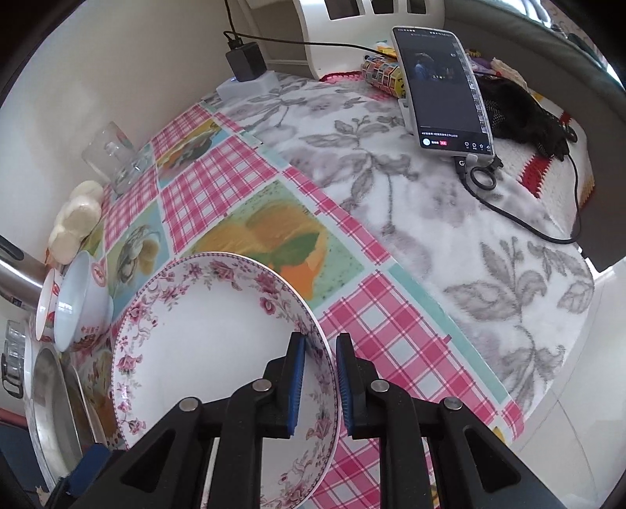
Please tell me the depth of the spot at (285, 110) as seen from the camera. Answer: 25.5 cm
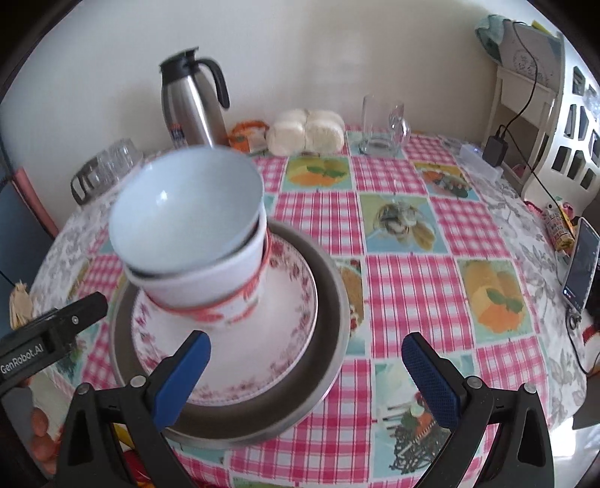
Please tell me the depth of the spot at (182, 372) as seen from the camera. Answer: 7.5 cm
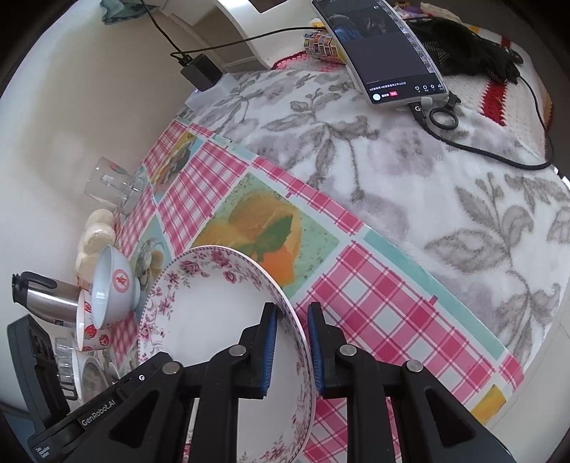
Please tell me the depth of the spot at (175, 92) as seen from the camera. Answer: 40.0 cm
